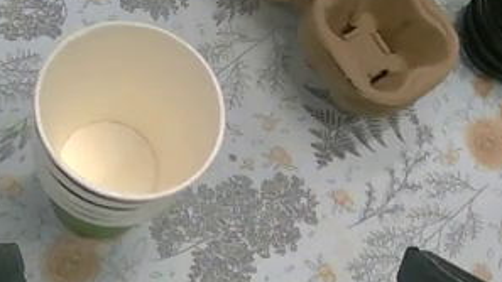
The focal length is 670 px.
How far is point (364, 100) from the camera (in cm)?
47.4
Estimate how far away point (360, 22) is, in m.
0.533
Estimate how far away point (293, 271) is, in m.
0.494
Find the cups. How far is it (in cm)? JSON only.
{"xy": [129, 119], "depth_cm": 39.7}
